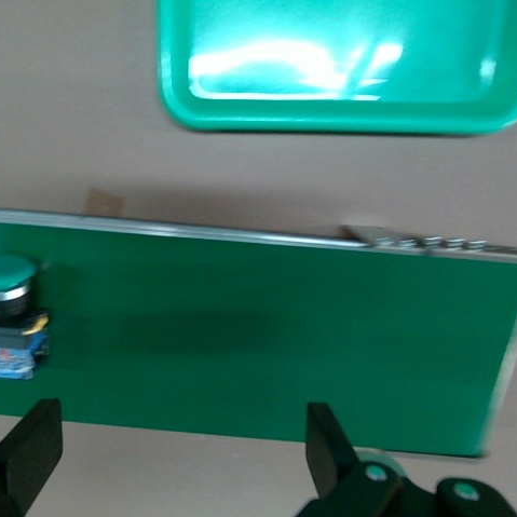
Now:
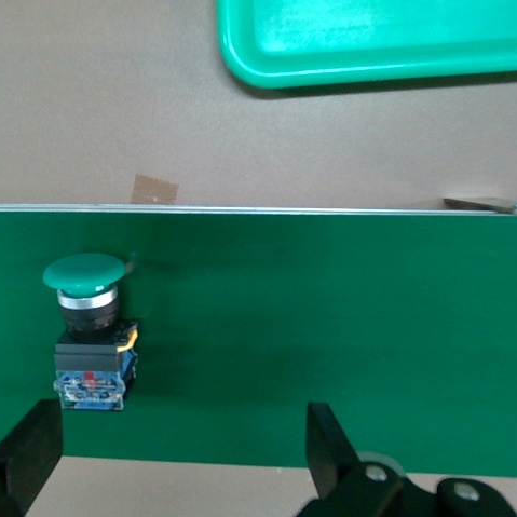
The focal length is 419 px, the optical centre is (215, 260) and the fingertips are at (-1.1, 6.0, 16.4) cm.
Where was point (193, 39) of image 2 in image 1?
[140, 79]
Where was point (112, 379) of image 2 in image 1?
[23, 355]
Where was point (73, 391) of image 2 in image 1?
out of view
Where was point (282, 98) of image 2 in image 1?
[212, 135]
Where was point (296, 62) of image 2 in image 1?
[225, 108]
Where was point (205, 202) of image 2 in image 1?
[142, 215]
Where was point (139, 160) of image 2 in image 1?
[91, 176]
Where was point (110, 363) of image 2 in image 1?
[21, 342]
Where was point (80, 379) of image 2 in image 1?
out of view
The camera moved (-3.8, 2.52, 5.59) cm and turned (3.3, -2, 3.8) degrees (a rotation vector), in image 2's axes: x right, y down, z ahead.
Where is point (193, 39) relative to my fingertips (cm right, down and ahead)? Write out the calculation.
In image 1: (140, 79)
Lens distortion: small
With the camera's turn undone = (140, 79) rotated by (-3.3, 2, -3.8) degrees = (146, 113)
Shift in y = 113 - 39 = 74 px
Pixels from centre = 113 - 260 = -147 px
Depth = (focal length * move down - pixels from centre * move ahead) / shift = (419 * 2.52 - (-147) * 5.59) / 74 = (1055.88 - (-821.73)) / 74 = 1877.61 / 74 = 25.4 cm
Right of the camera = (x - centre x) * depth / focal length = (193 - 215) * 25.4 / 419 = -1.3 cm
Down from the camera = (y - centre y) * depth / focal length = (39 - 260) * 25.4 / 419 = -13.4 cm
From the fingertips = (right, down, depth) - fingertips = (-1.3, -13.4, 25.4) - (-1.1, 6.0, 16.4) = (-0.2, -19.4, 9.0) cm
Would closing now pinch that exact spot? no
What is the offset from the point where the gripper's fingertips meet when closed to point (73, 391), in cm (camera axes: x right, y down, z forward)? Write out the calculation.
In image 1: out of view, so can't triangulate
Estimated depth ≈ 19.8 cm
Right of the camera = (x - centre x) * depth / focal length = (73 - 215) * 19.8 / 419 = -6.7 cm
Down from the camera = (y - centre y) * depth / focal length = (391 - 260) * 19.8 / 419 = 6.2 cm
From the fingertips = (right, down, depth) - fingertips = (-6.7, 6.2, 19.8) - (-1.1, 6.0, 16.4) = (-5.6, 0.2, 3.4) cm
Would closing now pinch that exact spot? no
